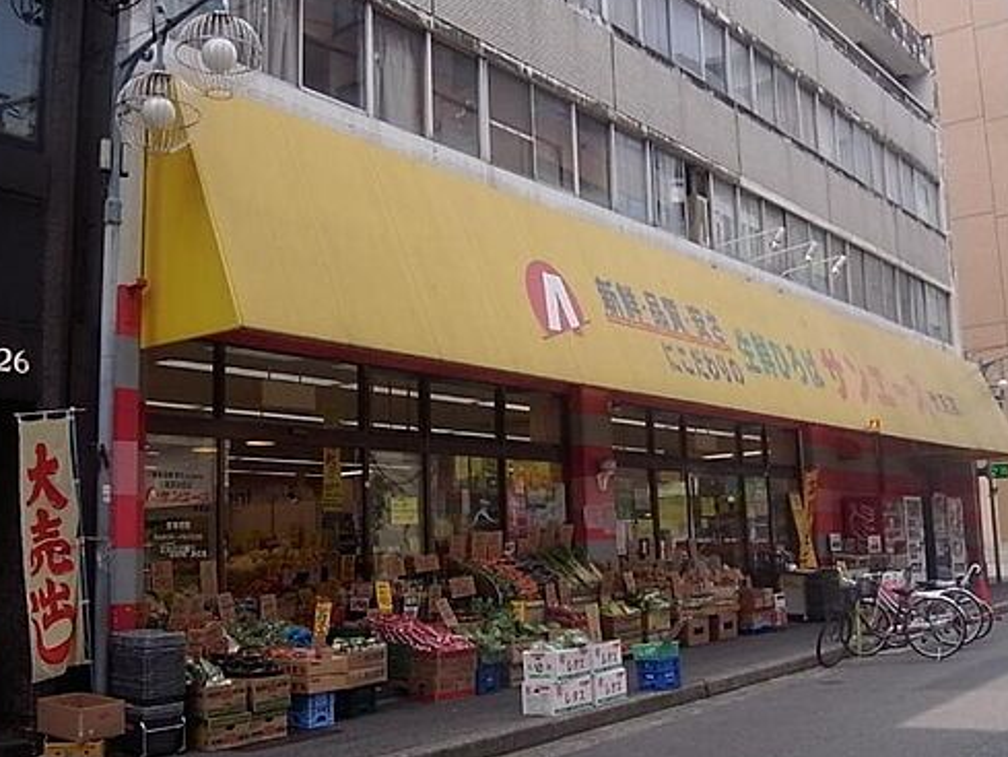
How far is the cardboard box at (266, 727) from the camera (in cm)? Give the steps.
Endpoints: (248, 727), (288, 727)
Physical size ≈ 33.3 cm
Apparent size = 288 - 248 = 40 px
Focal length ≈ 1200 px
Distance from the camera = focal length × physical size / apparent size = 1200 × 33.3 / 40 = 999.0 cm
